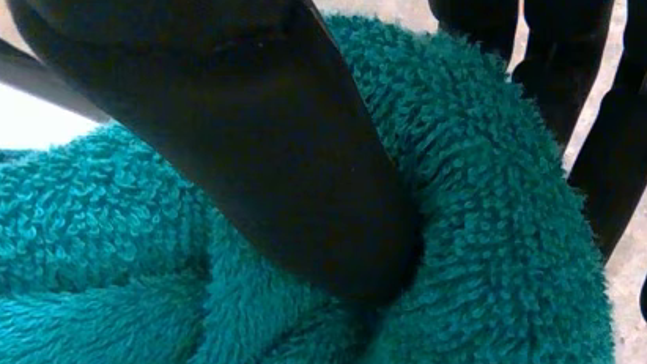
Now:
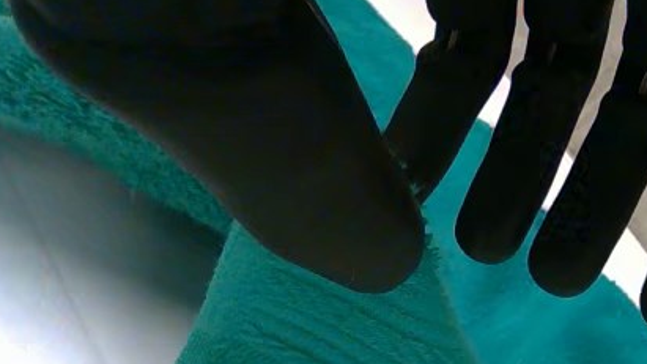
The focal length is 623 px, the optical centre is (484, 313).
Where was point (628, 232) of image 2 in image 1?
out of view
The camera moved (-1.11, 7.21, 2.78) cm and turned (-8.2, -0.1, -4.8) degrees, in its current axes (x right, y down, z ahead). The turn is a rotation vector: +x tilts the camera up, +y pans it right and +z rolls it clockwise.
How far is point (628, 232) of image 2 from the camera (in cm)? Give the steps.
Same point in image 1: out of view, so can't triangulate
Depth by eye ~ 63.4 cm
